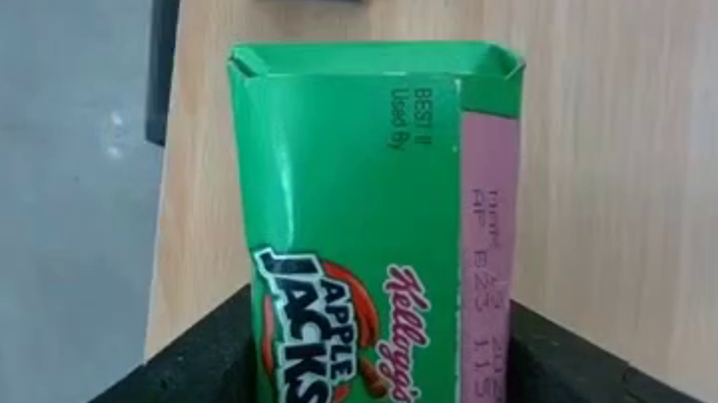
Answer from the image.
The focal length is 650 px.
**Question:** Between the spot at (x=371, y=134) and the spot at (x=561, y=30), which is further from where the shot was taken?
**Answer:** the spot at (x=561, y=30)

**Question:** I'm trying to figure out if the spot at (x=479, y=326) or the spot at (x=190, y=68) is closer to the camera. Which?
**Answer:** the spot at (x=479, y=326)

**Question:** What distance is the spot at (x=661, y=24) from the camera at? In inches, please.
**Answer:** 7.8 inches

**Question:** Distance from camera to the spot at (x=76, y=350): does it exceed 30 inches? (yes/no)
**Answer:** yes

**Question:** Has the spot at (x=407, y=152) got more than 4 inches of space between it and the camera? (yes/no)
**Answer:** no

